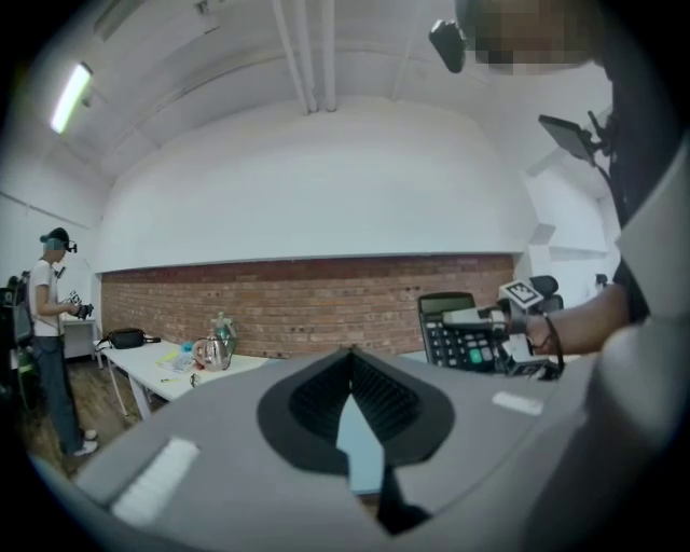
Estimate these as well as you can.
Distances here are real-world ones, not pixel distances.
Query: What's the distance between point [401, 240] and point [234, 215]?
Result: 1116 mm
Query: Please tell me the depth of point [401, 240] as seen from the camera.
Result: 958 mm
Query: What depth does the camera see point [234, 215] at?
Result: 952 mm
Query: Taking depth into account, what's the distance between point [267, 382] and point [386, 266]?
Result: 1060 mm
